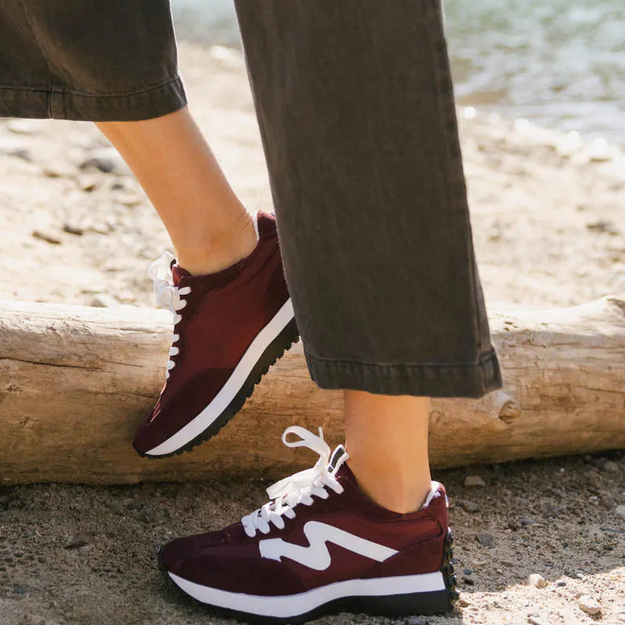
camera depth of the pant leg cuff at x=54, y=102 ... 4 feet
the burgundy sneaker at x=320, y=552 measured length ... 1 foot
